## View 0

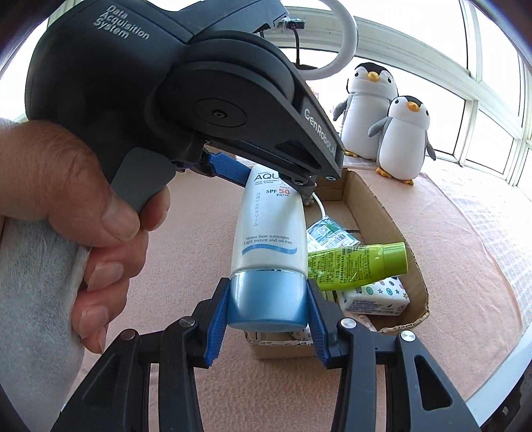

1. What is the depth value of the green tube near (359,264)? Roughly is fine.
roughly 154 millimeters
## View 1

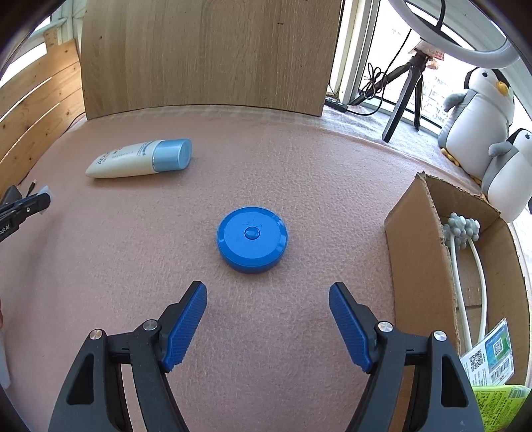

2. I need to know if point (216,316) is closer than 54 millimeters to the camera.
no
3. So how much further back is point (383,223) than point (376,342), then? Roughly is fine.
roughly 105 millimeters
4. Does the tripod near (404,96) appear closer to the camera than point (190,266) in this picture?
no
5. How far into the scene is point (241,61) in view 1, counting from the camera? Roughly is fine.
roughly 229 millimeters
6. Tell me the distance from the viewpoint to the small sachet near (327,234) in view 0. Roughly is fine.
roughly 221 millimeters
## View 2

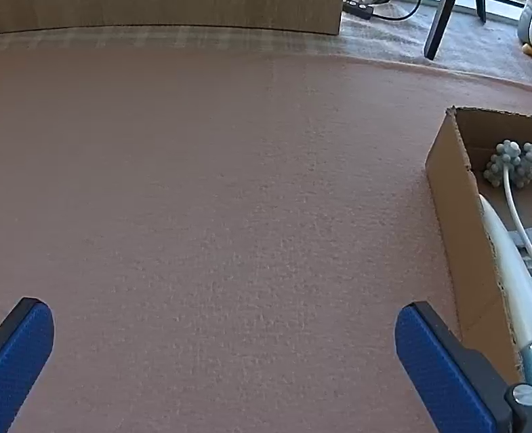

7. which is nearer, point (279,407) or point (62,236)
point (279,407)
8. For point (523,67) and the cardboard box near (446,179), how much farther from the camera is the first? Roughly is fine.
roughly 169 millimeters
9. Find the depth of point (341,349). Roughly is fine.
roughly 241 millimeters
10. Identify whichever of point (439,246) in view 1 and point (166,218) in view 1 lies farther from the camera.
point (166,218) in view 1
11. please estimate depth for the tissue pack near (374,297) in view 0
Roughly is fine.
roughly 151 millimeters
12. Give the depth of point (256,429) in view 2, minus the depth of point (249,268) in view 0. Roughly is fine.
103 millimeters
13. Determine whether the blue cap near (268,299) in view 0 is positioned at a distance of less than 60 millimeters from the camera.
no
